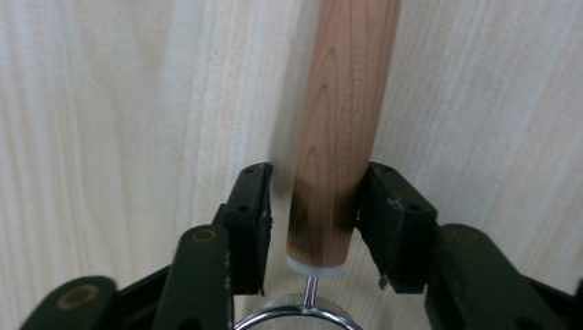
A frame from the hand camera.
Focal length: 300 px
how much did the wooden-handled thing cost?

i can't tell its price from the photo.

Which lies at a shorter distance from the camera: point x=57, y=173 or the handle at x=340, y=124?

The handle at x=340, y=124.

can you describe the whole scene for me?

a black two-fingered gripper is positioned around a brown wooden handle over a pale wood-grain surface. the handle has a whitish cap at its end, and a thin metal rod joins it to a round metal rim with mesh at the bottom of the view.

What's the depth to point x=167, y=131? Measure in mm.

Roughly 114 mm.

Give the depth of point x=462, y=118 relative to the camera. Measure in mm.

Roughly 105 mm.

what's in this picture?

a black gripper around the wooden handle of a metal mesh utensil, on a light wood-grain surface.

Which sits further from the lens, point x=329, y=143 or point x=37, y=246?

Point x=37, y=246.

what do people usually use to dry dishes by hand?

a tea towel

